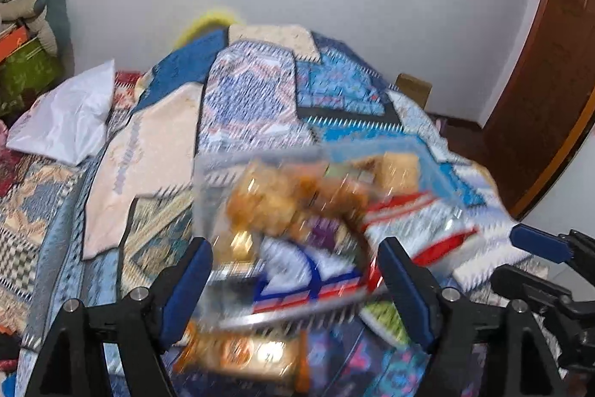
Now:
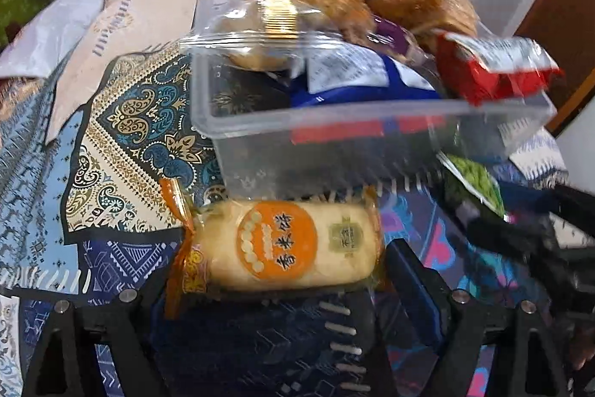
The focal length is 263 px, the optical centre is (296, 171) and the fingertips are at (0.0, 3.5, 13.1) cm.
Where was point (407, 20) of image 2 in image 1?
[339, 213]
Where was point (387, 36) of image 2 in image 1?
[320, 235]
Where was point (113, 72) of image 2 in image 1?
[135, 216]
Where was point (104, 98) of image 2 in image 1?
[133, 243]
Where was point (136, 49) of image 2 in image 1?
[150, 191]
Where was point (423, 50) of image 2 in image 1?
[350, 236]
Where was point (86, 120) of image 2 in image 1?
[121, 260]
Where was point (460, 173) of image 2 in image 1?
[373, 318]
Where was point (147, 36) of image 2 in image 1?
[157, 177]
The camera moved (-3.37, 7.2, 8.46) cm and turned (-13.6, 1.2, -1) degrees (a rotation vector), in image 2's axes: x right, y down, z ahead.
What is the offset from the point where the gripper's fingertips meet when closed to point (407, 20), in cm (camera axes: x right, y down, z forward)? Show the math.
Match in image 1: (339, 213)
Lens distortion: too large to triangulate
Estimated depth ≈ 12.0 cm
Right of the camera ≈ 6.2 cm
Down from the camera ≈ -8.5 cm
From the fingertips = (right, down, depth) - fingertips = (6.2, -8.5, 12.0) - (0.0, 3.5, 13.1) = (6.2, -12.0, -1.1) cm
Between the fingers? no
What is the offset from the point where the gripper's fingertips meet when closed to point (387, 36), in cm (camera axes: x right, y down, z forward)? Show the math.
Match in image 1: (320, 235)
Lens distortion: too large to triangulate
Estimated depth ≈ 11.4 cm
Right of the camera ≈ 4.6 cm
Down from the camera ≈ -6.8 cm
From the fingertips = (right, down, depth) - fingertips = (4.6, -6.8, 11.4) - (0.0, 3.5, 13.1) = (4.6, -10.3, -1.7) cm
Between the fingers? no
